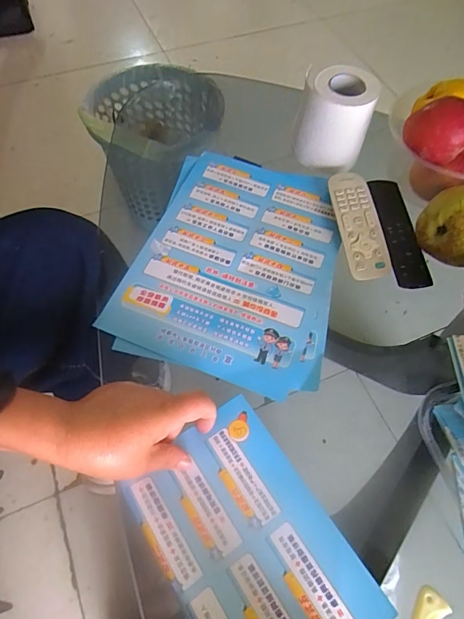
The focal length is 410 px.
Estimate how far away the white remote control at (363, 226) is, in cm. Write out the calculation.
Edges: (344, 172), (373, 279)
Physical span across the view ≈ 12.6 cm
Span in the image = √((373 − 344)² + (279 − 172)²) = 111 px
Distance from the camera = focal length × physical span / span in the image = 410 × 12.6 / 111 = 46.5 cm
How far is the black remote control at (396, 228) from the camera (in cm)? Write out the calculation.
Edges: (381, 180), (417, 289)
Physical span across the view ≈ 13.2 cm
Span in the image = √((417 − 381)² + (289 − 180)²) = 115 px
Distance from the camera = focal length × physical span / span in the image = 410 × 13.2 / 115 = 47.1 cm
